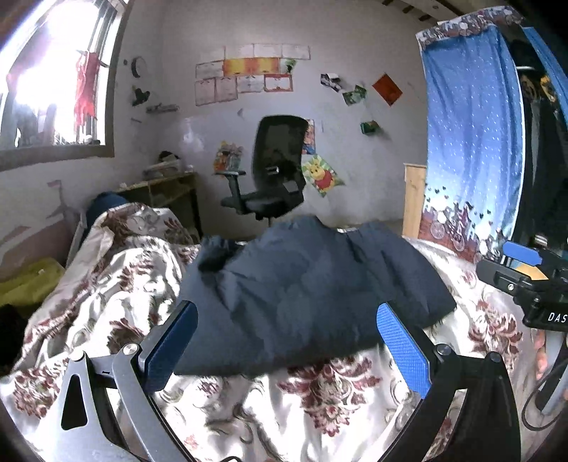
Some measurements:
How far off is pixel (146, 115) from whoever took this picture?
About 54.3 inches

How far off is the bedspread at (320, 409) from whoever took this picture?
About 9.1 inches

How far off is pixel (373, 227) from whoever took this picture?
About 20.2 inches

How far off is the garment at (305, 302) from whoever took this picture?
About 11.3 inches

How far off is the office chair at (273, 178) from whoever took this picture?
About 48.0 inches

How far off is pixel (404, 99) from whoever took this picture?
About 75.4 inches

